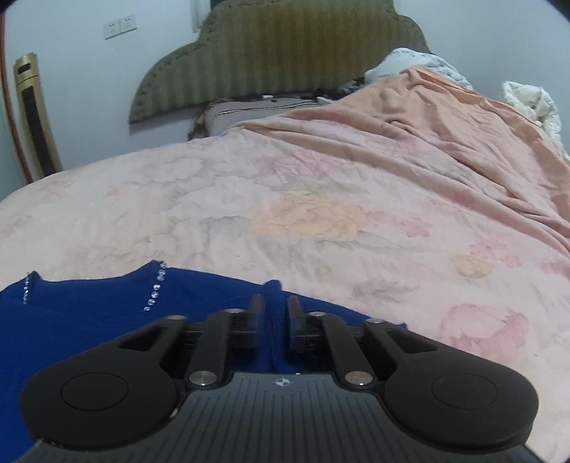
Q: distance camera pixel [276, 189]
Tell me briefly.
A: From the viewpoint of this photo, pixel [276, 189] is 29.7 cm away.
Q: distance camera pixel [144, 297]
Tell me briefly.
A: From the viewpoint of this photo, pixel [144, 297] is 16.3 cm away.
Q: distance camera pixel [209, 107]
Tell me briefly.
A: From the viewpoint of this photo, pixel [209, 107] is 107.5 cm away.
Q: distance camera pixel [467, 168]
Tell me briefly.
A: From the viewpoint of this photo, pixel [467, 168] is 25.9 cm away.
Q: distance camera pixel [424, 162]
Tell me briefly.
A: From the viewpoint of this photo, pixel [424, 162] is 29.0 cm away.
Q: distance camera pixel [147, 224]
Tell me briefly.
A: From the viewpoint of this photo, pixel [147, 224] is 26.1 cm away.
